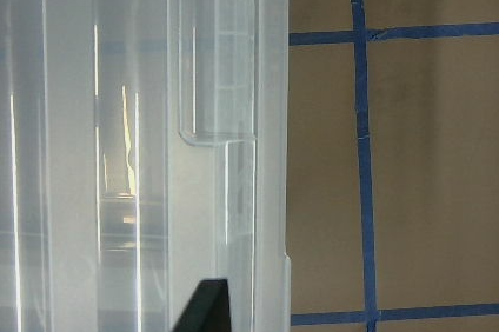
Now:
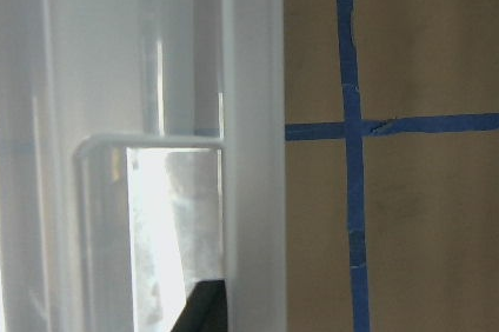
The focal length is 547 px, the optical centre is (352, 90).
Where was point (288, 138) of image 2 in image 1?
[314, 41]
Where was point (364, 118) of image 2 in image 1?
[367, 27]
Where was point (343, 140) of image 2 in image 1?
[352, 43]
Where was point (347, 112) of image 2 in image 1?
[355, 23]
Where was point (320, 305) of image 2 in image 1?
[335, 167]
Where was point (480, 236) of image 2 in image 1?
[451, 114]
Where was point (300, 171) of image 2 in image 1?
[321, 66]
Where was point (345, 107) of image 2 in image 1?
[354, 19]
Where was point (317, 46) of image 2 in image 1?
out of view
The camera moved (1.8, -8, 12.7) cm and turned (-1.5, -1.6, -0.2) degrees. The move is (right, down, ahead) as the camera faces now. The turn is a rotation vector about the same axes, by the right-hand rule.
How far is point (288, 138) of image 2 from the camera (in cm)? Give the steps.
Match in image 1: (314, 41)
Lens distortion: small
Without the rotation = (314, 41) rotated by (1.5, 1.6, 0.2) degrees = (329, 27)
Parallax in y = 27 - 138 = -111 px
Pixels from centre = 27 - 90 = -63 px
Depth = (focal length · move down - pixels from centre · move ahead) / parallax = (547 · (-8) - (-63) · 12.7) / (-111) = (-4376 - (-800.1)) / (-111) = -3575.9 / (-111) = 32.2 cm
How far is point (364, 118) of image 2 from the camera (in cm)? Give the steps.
Match in image 1: (367, 27)
Lens distortion: small
Without the rotation = (367, 27) rotated by (1.5, 1.6, 0.2) degrees = (383, 12)
Parallax in y = 12 - 118 = -106 px
Pixels from centre = 12 - 90 = -78 px
Depth = (focal length · move down - pixels from centre · move ahead) / parallax = (547 · (-8) - (-78) · 12.7) / (-106) = (-4376 - (-990.6)) / (-106) = -3385.4 / (-106) = 31.9 cm
